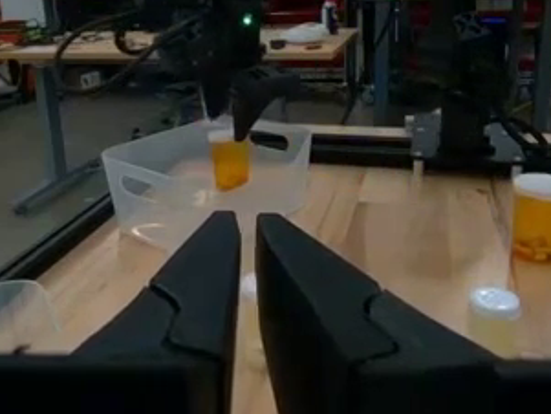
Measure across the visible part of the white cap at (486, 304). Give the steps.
True size ≈ 2.7 cm
Edge pixels: (469, 304), (518, 304)
Size in the image = 518 - 469 = 49 px
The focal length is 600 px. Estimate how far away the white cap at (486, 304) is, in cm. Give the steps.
Distance = focal length × true size / size in the image = 600 × 2.7 / 49 = 33.1 cm
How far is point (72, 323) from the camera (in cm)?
45.7
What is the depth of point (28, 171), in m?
3.664
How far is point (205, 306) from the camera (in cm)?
7.0
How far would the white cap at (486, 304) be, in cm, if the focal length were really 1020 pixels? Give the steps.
Distance = focal length × true size / size in the image = 1020 × 2.7 / 49 = 56.2 cm
